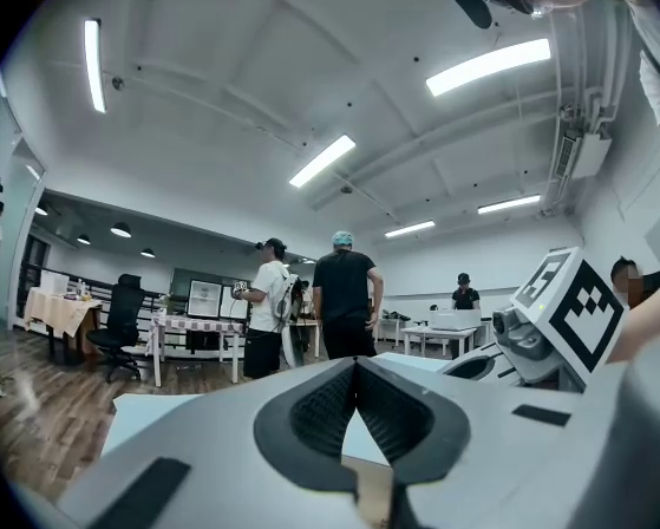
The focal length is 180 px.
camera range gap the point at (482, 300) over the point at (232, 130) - 0.9 m.
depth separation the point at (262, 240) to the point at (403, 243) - 1.7 m.
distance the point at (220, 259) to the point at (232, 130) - 4.7 m.
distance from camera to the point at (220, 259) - 6.0 m.
